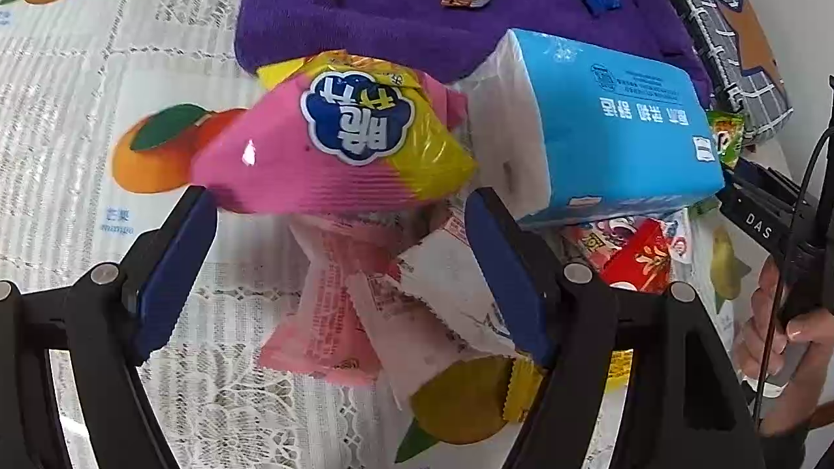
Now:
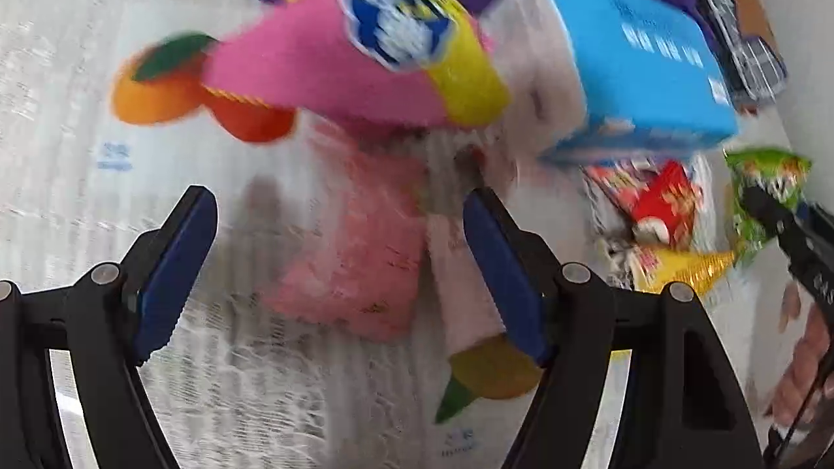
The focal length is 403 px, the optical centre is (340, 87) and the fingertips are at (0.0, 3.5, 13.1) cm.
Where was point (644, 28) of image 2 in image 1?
[624, 95]
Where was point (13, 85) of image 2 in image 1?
[22, 146]
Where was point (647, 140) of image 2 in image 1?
[622, 206]
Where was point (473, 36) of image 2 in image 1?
[439, 120]
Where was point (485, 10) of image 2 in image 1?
[466, 79]
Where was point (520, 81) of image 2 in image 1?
[495, 151]
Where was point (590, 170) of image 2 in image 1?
[566, 232]
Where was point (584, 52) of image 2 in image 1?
[553, 132]
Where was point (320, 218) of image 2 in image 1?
[299, 282]
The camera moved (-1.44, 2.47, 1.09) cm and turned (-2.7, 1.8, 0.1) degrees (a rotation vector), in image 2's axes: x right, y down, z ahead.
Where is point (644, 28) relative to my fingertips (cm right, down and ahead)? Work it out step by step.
Same point in image 1: (624, 95)
Lens distortion: too large to triangulate
Depth ≈ 15.6 cm
Right of the camera ≈ 15.0 cm
Down from the camera ≈ -2.9 cm
Offset = (right, down, depth) - fingertips = (15.0, -2.9, 15.6) - (0.0, 3.5, 13.1) = (15.0, -6.4, 2.5) cm
Between the fingers? no
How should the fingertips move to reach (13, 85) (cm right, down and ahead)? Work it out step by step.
Same point in image 1: (22, 146)
Lens distortion: too large to triangulate
Depth ≈ 14.3 cm
Right of the camera ≈ -15.4 cm
Down from the camera ≈ -0.1 cm
Offset = (right, down, depth) - fingertips = (-15.4, -0.1, 14.3) - (0.0, 3.5, 13.1) = (-15.4, -3.6, 1.2) cm
Between the fingers? no
